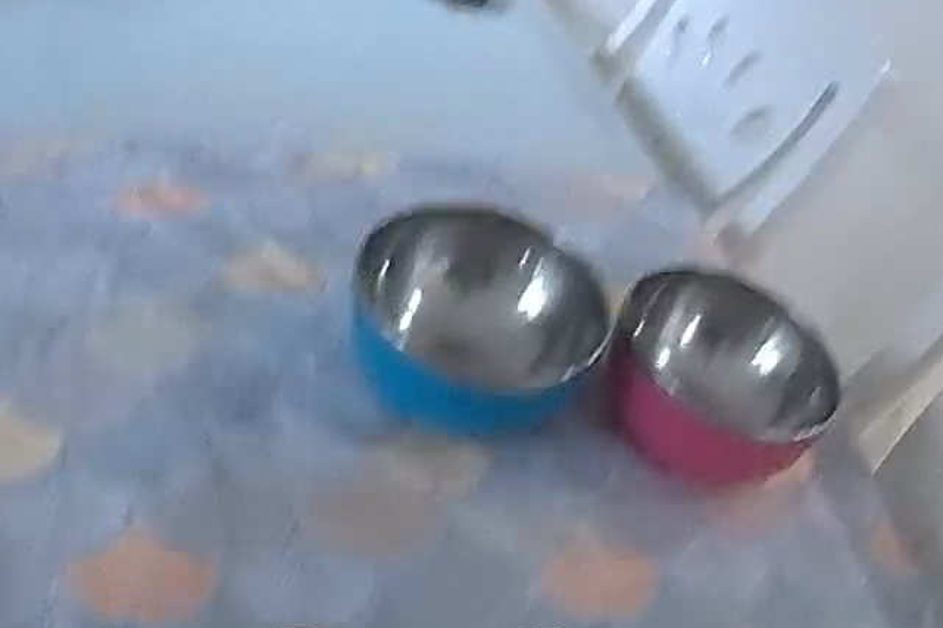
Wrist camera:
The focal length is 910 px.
Operator: In terms of width, is the blue steel bowl at (x=484, y=325) smaller than 200 mm?
(a) No
(b) Yes
Robot: b
Operator: To get to the pink-sided bowl at (x=721, y=384), must the blue steel bowl at (x=484, y=325) move right or left in the picture?
(a) left
(b) right
Robot: b
